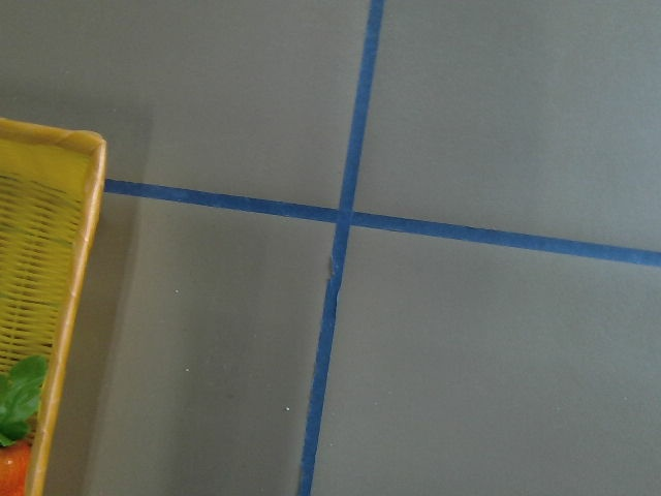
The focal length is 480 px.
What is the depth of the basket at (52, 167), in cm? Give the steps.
Physical size ≈ 18.7 cm
Edges: (52, 128), (52, 438)
Apparent size = 438 - 128 = 310 px
Depth = focal length × physical size / apparent size = 480 × 18.7 / 310 = 29.0 cm
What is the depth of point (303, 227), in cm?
34.3
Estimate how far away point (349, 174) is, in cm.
34.2
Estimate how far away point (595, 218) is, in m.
0.330
